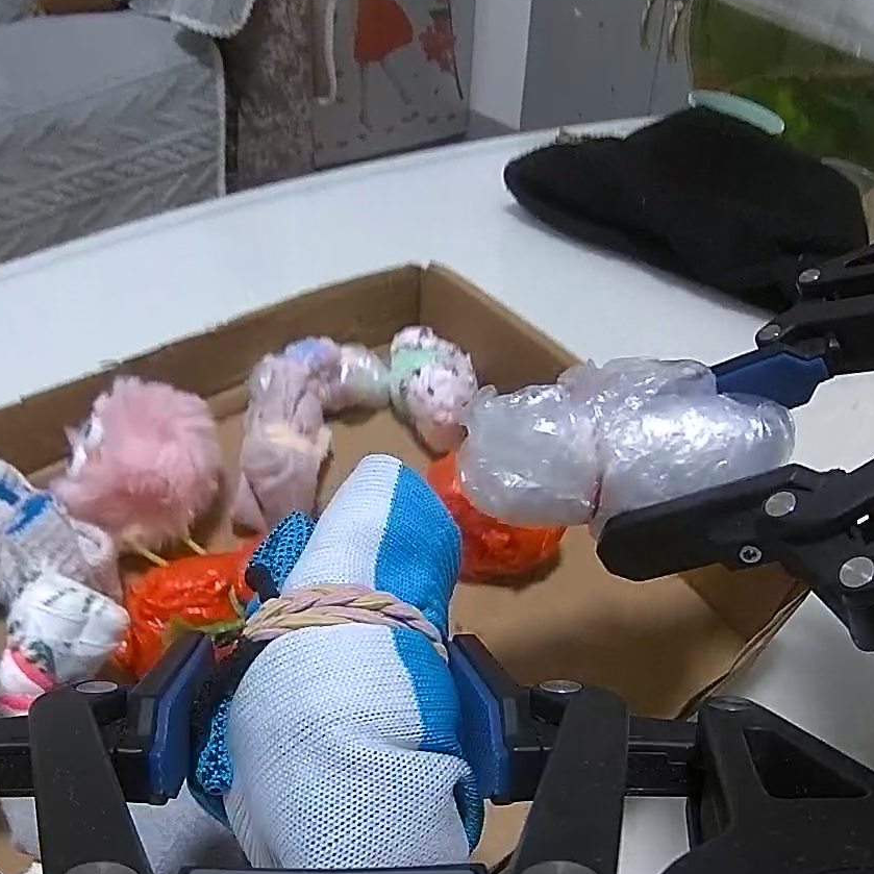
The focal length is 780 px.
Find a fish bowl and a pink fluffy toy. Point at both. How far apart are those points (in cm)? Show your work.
Fish bowl: at (848, 33), depth ≈ 41.5 cm
Pink fluffy toy: at (142, 475), depth ≈ 26.0 cm
Gap in the image plane ≈ 55.1 cm
Depth gap = 41.5 - 26.0 = 15.5 cm
Total distance = √(gap in the image plane² + depth gap²) = √(55.1² + 15.5²) = 57.2 cm
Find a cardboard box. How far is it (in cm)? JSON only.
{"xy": [663, 644], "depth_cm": 26.1}
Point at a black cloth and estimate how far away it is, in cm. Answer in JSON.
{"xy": [703, 198], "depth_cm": 42.1}
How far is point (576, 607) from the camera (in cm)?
27.3
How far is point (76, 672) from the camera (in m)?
0.215
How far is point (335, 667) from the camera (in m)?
0.120
